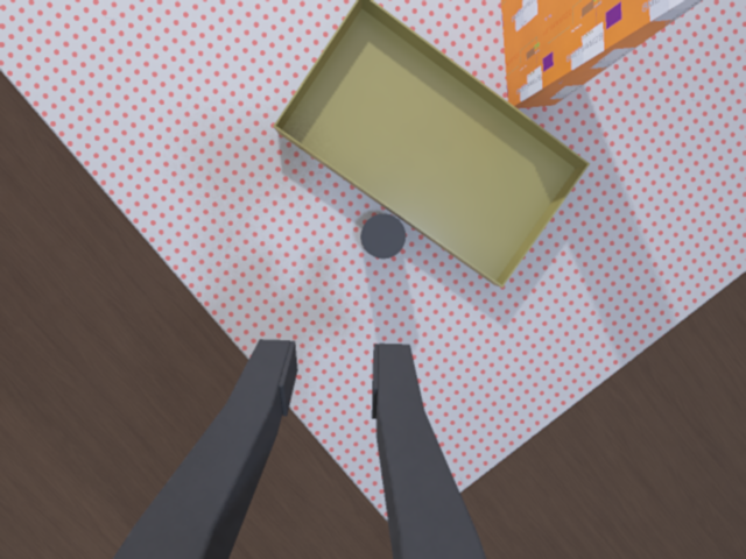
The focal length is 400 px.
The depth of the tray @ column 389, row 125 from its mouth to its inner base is 0.019 metres.
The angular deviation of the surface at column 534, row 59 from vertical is 11 degrees.
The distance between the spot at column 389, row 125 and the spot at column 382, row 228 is 0.103 metres.
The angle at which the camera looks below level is 85 degrees.
